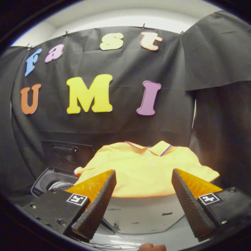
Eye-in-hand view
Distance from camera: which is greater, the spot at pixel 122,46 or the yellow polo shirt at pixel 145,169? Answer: The spot at pixel 122,46.
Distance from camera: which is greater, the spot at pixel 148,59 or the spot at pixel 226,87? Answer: The spot at pixel 148,59.
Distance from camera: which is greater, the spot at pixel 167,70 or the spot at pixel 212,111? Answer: The spot at pixel 167,70.
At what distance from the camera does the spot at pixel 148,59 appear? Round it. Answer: 71 cm.
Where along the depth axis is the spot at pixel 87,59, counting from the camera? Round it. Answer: 70 cm.
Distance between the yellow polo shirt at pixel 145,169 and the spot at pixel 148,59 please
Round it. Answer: 84 cm.
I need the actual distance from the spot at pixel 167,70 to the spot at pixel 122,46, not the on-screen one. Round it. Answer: 44 cm.
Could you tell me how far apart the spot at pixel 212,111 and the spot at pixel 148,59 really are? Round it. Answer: 64 cm.
